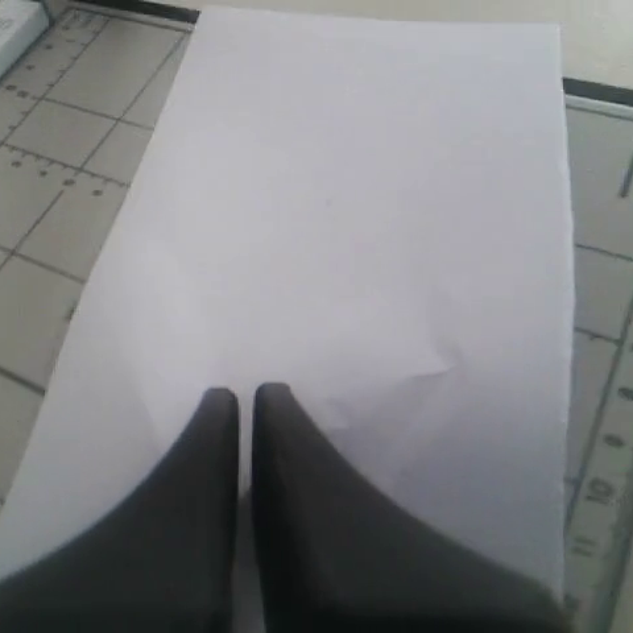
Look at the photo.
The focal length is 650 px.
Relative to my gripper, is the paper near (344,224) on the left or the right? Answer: Right.
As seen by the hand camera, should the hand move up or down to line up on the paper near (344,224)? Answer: Up.
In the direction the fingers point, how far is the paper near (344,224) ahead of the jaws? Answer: 4.9 centimeters.
